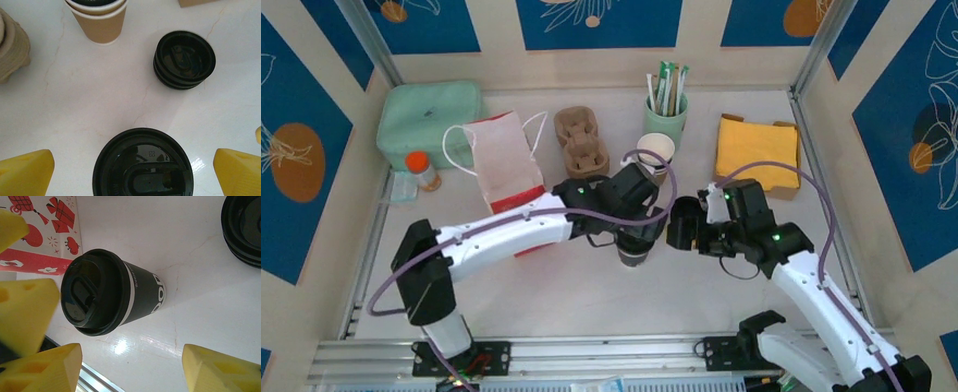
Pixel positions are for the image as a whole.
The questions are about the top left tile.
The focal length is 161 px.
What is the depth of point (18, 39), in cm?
19.8
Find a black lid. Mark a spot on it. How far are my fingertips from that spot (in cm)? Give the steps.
Where the fingertips would meet: pixel (133, 157), depth ≈ 9.4 cm
Black lid: pixel (142, 163), depth ≈ 13.3 cm
Forward = object depth - fingertip depth = 13.3 - 9.4 = 3.9 cm
Right of the fingertips ≈ 0.9 cm
Down from the fingertips ≈ 2.0 cm
Distance = √(forward² + right² + down²) = √(3.9² + 0.9² + 2.0²) = 4.5 cm
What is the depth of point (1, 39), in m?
0.173
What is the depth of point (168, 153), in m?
0.143
